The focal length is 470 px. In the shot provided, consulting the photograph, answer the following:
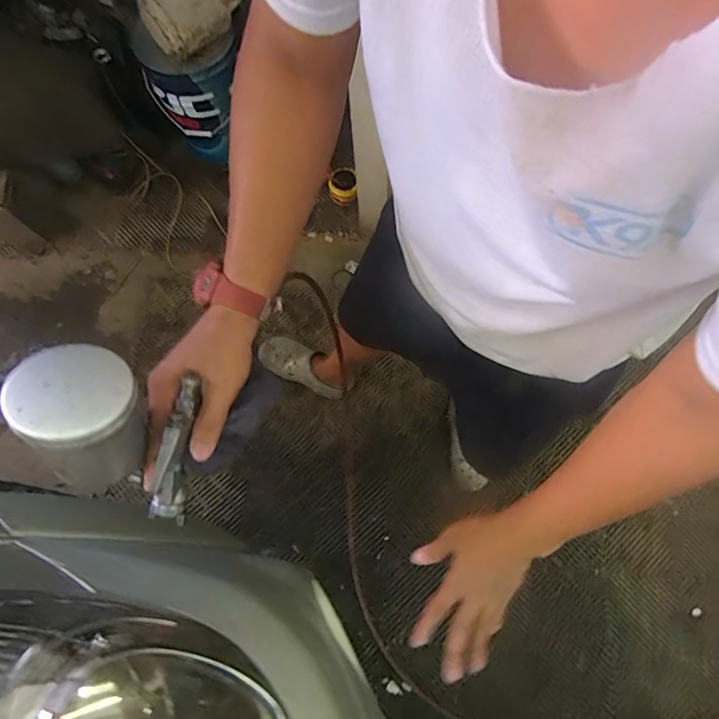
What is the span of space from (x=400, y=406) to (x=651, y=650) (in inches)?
37.47

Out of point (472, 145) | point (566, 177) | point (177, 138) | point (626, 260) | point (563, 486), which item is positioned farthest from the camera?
point (177, 138)

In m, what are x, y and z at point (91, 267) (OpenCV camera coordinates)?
(-0.943, -0.321, 1.743)

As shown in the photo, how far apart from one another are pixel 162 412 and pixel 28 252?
1575 millimetres

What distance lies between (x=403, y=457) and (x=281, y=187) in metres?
1.104

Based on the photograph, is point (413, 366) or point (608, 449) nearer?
point (608, 449)

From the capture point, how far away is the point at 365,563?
1.286 meters

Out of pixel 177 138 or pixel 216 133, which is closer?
pixel 216 133

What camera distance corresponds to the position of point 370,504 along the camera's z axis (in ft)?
4.407

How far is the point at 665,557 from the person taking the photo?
1.284 meters

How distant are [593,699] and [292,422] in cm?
108.8

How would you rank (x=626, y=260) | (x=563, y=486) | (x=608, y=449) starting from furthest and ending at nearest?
(x=563, y=486) > (x=608, y=449) > (x=626, y=260)

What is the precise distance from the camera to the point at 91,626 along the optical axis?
427mm

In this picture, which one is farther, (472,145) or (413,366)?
(413,366)

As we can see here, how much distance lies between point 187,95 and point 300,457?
1.107 metres

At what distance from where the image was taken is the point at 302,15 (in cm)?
32.7

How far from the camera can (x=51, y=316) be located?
67.22 inches

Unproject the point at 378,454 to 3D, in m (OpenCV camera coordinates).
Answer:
(0.061, 0.290, 1.409)

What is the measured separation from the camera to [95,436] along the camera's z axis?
0.336m

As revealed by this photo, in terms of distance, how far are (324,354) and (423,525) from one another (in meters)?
0.571

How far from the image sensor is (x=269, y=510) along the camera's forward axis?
1.323 m

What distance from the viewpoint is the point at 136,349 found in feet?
5.583

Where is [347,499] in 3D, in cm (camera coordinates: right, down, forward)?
(-3.1, 40.9, 136.1)
